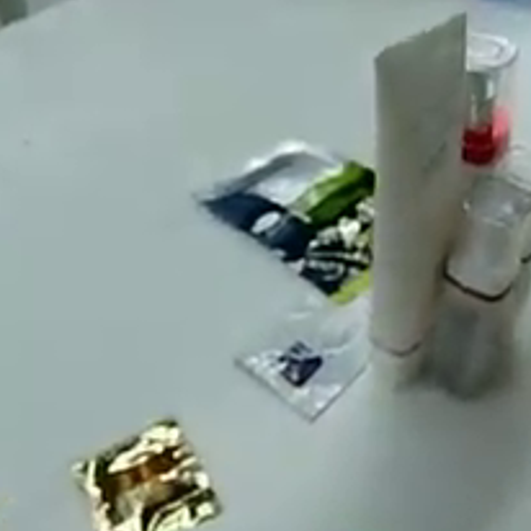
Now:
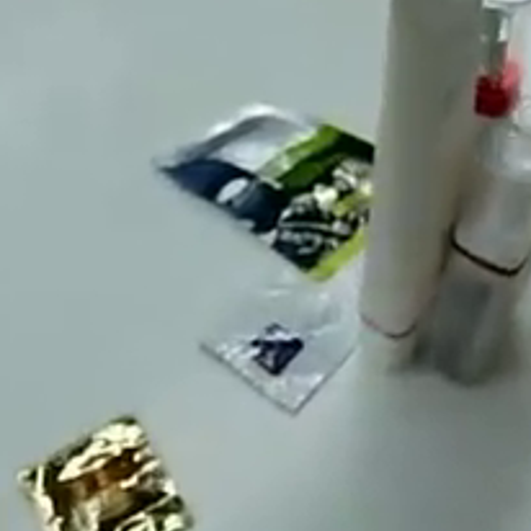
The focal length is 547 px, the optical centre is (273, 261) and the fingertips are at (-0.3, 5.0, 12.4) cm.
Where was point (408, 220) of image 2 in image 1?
[405, 257]
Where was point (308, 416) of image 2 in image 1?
[325, 422]
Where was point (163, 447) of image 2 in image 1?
[198, 446]
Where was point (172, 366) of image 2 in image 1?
[206, 378]
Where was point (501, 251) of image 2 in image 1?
[488, 282]
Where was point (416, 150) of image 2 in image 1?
[407, 201]
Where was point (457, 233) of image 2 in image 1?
[449, 267]
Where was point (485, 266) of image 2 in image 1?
[474, 295]
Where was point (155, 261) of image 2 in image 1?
[194, 286]
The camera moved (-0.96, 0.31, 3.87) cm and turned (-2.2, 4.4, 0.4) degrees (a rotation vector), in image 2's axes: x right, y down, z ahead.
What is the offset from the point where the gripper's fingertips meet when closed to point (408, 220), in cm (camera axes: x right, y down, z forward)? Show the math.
Match in image 1: (405, 257)
Lens distortion: small
With the camera's turn undone = (405, 257) rotated by (2.2, -4.4, -0.4) degrees = (361, 235)
Parallax in x = 361 - 408 = -47 px
Pixels from centre = 361 - 273 = 88 px
Depth = (focal length × move right - pixels from centre × move ahead) / parallax = (547 × (-0.96) - 88 × 3.87) / (-47) = (-525.12 - 340.56) / (-47) = -865.68 / (-47) = 18.4 cm
Right of the camera = (x - centre x) × depth / focal length = (408 - 273) × 18.4 / 547 = 4.5 cm
Down from the camera = (y - centre y) × depth / focal length = (220 - 261) × 18.4 / 547 = -1.4 cm
Offset = (right, down, depth) - fingertips = (4.5, -1.4, 18.4) - (-0.3, 5.0, 12.4) = (4.8, -6.4, 6.0) cm
Is that point where the fingertips would close? no
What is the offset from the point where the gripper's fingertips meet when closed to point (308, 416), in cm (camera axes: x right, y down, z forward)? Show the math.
Match in image 1: (325, 422)
Lens distortion: small
With the camera's turn undone = (325, 422) rotated by (2.2, -4.4, -0.4) degrees = (284, 399)
Parallax in x = 284 - 308 = -24 px
Pixels from centre = 284 - 273 = 11 px
Depth = (focal length × move right - pixels from centre × move ahead) / parallax = (547 × (-0.96) - 11 × 3.87) / (-24) = (-525.12 - 42.57) / (-24) = -567.69 / (-24) = 23.7 cm
Right of the camera ≈ 1.5 cm
Down from the camera ≈ 6.9 cm
Offset = (right, down, depth) - fingertips = (1.5, 6.9, 23.7) - (-0.3, 5.0, 12.4) = (1.8, 1.9, 11.3) cm
Is that point where the fingertips would close? no
